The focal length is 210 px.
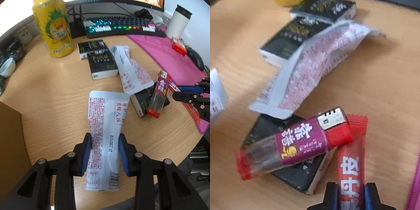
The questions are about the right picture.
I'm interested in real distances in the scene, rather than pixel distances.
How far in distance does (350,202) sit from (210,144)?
5.54 inches

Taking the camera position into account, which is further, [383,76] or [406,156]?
[383,76]

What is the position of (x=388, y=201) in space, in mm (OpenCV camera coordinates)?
(47, 62, 118)

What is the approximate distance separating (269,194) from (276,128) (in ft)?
0.161

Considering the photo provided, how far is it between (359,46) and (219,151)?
0.160m

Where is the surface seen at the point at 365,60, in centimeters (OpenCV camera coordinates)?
(4.5, -4.1, 18.1)

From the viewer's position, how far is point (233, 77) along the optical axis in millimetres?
210

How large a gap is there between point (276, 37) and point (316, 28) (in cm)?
3.8

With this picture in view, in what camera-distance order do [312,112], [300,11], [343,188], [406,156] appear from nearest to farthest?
[343,188]
[406,156]
[312,112]
[300,11]

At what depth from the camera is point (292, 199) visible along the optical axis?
0.441 feet

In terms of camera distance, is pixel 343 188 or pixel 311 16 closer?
pixel 343 188

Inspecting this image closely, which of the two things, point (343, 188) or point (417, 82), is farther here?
point (417, 82)

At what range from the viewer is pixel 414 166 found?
125 mm

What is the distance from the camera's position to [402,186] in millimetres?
120

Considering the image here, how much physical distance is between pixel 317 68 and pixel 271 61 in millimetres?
63

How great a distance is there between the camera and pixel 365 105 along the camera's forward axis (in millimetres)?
158

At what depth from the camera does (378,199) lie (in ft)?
0.291

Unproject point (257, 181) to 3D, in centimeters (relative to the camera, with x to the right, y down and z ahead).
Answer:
(-4.5, 5.7, 14.7)

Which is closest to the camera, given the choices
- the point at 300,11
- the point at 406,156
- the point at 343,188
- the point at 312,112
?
the point at 343,188

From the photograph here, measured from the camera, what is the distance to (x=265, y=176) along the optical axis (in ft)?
0.486

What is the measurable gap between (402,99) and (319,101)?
0.215 feet

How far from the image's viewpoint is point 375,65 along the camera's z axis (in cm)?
17.6

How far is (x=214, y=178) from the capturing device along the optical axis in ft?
0.514
